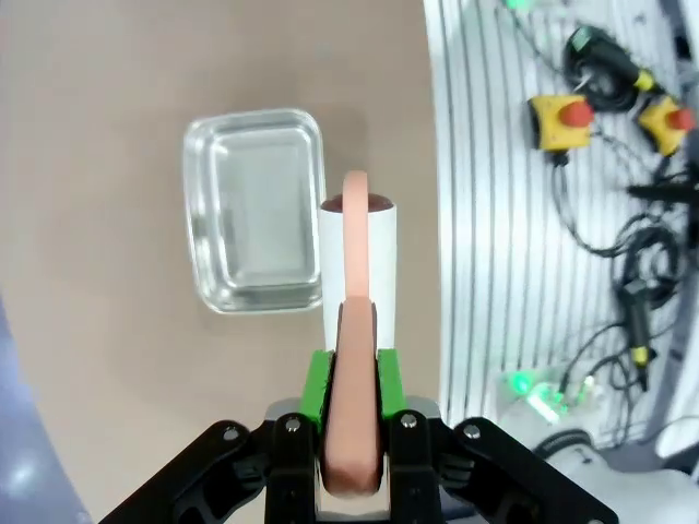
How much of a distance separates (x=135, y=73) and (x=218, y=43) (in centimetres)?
10.2

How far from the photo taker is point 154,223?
1.306 feet

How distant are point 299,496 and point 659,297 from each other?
75.9 centimetres

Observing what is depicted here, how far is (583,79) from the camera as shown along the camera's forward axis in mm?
487

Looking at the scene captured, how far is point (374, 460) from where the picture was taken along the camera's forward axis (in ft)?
0.333

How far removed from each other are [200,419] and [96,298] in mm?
198

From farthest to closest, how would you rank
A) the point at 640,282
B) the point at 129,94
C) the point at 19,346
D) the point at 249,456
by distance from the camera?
1. the point at 640,282
2. the point at 19,346
3. the point at 129,94
4. the point at 249,456

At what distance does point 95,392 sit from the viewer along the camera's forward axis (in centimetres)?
44.2

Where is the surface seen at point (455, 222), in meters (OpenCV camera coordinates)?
(0.155, -0.066, 0.555)

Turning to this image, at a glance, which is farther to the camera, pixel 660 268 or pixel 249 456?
pixel 660 268

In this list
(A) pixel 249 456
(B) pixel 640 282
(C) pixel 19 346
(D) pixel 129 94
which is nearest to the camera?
(A) pixel 249 456

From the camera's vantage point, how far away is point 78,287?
1.345 ft

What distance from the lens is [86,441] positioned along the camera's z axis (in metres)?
0.461

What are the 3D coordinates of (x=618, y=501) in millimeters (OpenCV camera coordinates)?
(304, 263, 315)

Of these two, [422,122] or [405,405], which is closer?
[405,405]

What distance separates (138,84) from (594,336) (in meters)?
0.778

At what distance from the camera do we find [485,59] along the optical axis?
50.7 centimetres

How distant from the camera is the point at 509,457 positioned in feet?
0.289

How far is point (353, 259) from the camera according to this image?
6.92 inches

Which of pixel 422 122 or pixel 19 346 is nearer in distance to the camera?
pixel 422 122

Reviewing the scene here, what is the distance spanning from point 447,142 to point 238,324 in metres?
0.370

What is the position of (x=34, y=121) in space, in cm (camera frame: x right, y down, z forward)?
(-39.5, -18.4, 36.2)

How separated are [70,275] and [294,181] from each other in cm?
30.4
